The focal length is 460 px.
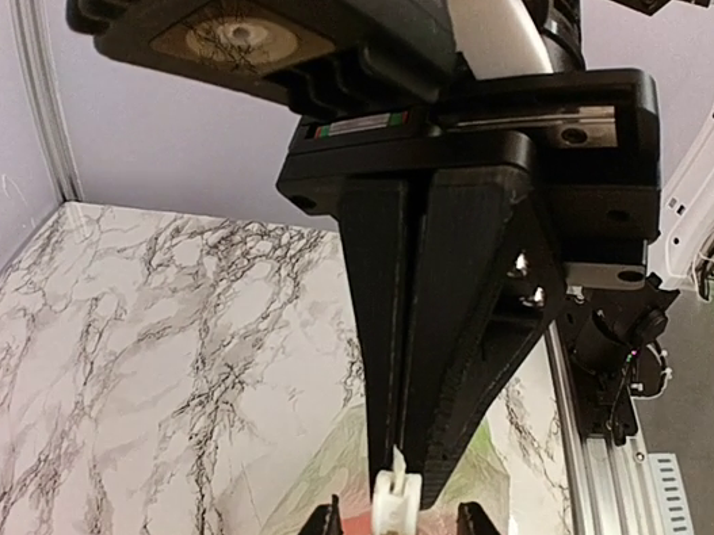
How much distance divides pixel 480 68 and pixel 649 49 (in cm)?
50.6

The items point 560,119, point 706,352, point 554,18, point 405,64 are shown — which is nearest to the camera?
point 405,64

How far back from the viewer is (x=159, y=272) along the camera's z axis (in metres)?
0.53

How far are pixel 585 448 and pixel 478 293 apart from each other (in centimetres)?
39.2

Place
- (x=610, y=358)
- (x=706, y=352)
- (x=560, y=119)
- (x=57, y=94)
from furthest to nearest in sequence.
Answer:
(x=57, y=94) > (x=706, y=352) > (x=610, y=358) > (x=560, y=119)

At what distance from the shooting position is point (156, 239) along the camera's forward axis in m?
0.57

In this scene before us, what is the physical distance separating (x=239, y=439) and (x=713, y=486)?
48.2cm

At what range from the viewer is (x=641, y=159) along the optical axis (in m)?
0.09

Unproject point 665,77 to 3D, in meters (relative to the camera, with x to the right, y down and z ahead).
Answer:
(0.377, -0.242, 0.444)

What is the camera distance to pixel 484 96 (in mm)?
98

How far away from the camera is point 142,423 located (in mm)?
377

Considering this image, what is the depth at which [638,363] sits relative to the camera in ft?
1.50

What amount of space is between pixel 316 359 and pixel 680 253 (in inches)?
13.91

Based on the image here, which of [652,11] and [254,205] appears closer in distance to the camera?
[652,11]

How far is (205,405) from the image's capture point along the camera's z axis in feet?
1.30

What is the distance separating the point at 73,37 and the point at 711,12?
0.82 meters

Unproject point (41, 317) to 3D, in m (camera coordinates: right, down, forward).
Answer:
(-0.376, 0.055, 0.455)

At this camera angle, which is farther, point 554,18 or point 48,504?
point 48,504

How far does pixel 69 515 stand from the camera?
300 millimetres

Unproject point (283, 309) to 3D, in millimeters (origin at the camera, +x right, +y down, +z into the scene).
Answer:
(-80, 45, 495)

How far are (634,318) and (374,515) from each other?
35.9 centimetres

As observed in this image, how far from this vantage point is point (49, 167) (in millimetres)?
597
